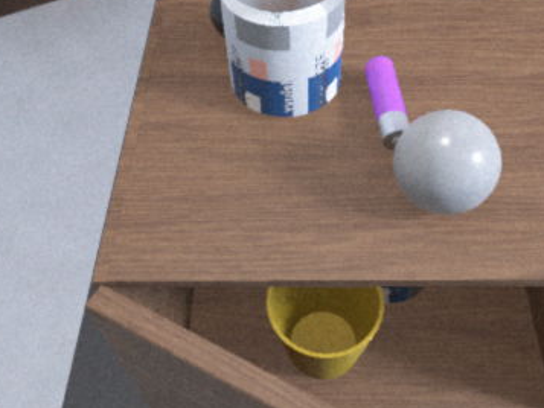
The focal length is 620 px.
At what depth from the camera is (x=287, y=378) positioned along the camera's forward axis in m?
0.540

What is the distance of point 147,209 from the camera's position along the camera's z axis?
1.170ft

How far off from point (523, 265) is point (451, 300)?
0.845 ft

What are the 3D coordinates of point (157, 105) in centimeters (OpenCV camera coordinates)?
(-7.5, -6.4, 40.4)

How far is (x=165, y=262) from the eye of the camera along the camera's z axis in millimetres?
336

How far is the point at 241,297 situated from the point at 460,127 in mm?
330

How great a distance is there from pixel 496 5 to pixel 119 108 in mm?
1698

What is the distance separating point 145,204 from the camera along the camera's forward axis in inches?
14.12

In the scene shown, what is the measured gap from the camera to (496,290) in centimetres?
57.8

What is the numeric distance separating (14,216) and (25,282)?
22.4 cm

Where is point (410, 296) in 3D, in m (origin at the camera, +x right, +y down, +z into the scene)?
(0.127, 0.084, 0.564)

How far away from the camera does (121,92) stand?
6.724 ft

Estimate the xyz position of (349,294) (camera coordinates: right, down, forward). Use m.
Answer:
(0.067, 0.078, 0.535)

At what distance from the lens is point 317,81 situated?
36.8 cm

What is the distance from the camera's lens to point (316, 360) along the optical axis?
1.541 ft

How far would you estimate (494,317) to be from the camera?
1.844 ft

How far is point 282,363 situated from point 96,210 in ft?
4.383
